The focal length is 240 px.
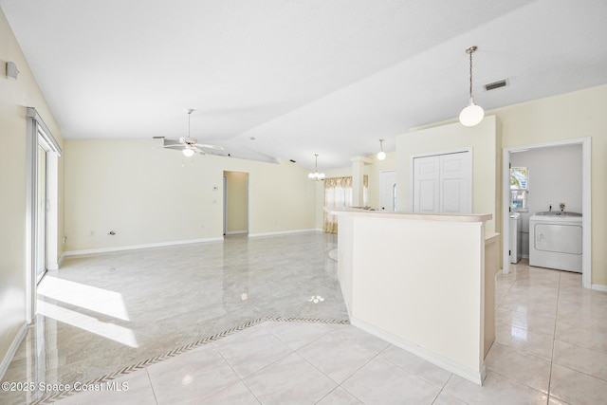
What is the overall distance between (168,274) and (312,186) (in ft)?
22.0

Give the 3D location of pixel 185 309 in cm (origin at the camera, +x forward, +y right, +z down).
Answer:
(269, -131, 119)

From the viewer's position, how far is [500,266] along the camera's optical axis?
411cm

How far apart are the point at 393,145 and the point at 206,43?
205 inches

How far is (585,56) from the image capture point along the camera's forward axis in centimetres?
276

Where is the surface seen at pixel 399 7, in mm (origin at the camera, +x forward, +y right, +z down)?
(2047, 811, -1647)

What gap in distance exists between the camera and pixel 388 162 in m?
7.17

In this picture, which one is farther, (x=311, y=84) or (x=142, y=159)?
(x=142, y=159)

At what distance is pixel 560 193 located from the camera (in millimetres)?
4688

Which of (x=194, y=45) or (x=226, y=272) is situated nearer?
(x=194, y=45)

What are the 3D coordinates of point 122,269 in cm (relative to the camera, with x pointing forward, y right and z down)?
(423, -315, 117)

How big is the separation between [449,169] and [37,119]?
564 cm

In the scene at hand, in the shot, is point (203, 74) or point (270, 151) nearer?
point (203, 74)

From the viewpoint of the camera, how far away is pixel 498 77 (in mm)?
3242

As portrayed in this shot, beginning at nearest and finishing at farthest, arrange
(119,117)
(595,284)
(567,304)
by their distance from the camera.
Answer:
(567,304), (595,284), (119,117)

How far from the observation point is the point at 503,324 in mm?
2336

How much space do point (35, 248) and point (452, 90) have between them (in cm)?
554

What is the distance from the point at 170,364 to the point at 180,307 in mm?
1063

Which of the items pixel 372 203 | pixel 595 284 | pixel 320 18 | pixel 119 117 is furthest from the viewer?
pixel 372 203

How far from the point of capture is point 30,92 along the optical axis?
259 centimetres

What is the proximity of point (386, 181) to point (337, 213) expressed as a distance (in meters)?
4.92

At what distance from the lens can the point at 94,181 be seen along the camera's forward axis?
5.52m

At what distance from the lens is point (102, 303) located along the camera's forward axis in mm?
2850
